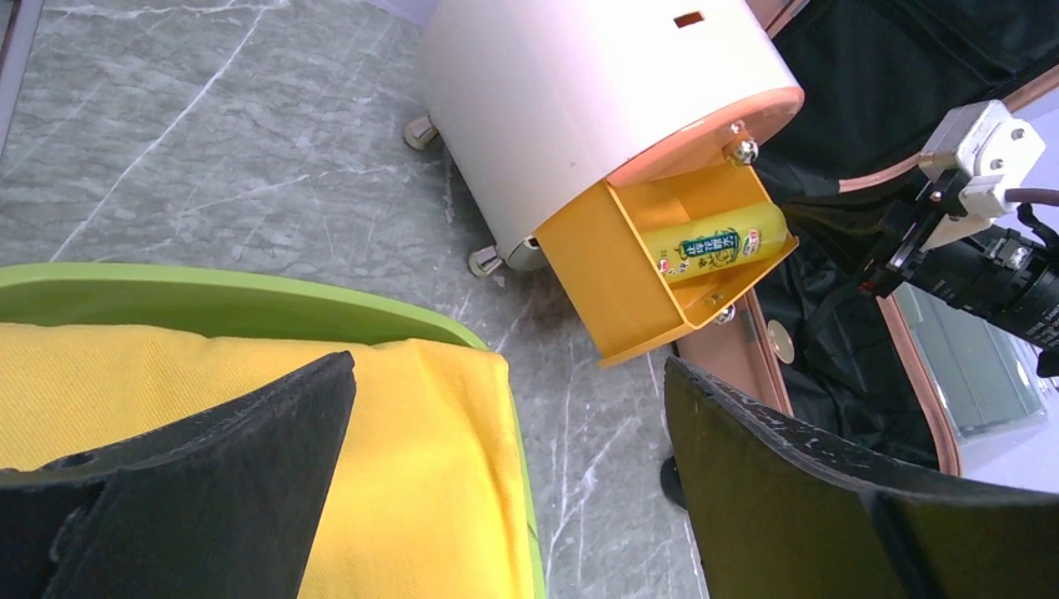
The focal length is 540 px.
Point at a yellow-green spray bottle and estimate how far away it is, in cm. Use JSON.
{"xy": [733, 237], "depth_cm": 41.4}
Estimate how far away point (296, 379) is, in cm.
11.8
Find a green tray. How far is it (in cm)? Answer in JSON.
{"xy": [207, 302], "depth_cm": 25.5}
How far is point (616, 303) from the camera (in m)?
0.342
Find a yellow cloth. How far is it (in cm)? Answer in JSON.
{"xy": [421, 535], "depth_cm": 26.5}
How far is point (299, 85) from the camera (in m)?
0.421
